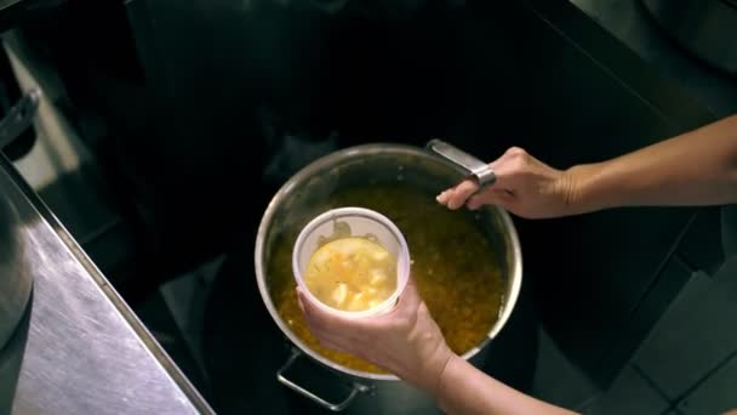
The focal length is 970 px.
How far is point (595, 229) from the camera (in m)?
1.055
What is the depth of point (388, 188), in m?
1.170
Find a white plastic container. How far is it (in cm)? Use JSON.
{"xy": [347, 229], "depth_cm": 100.3}
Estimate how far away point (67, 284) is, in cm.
75.7
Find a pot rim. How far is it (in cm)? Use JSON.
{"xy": [326, 163], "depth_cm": 111.5}
